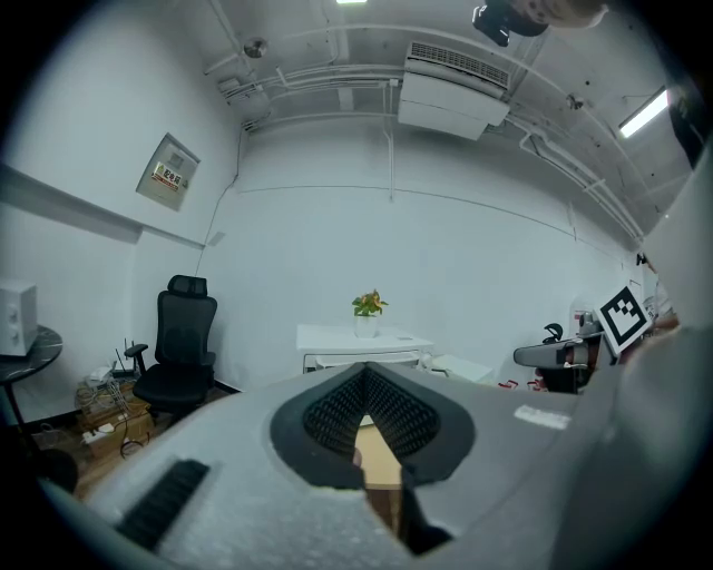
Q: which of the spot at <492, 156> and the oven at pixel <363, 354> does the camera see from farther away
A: the spot at <492, 156>
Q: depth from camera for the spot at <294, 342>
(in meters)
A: 1.31m
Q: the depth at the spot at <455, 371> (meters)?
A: 0.73m
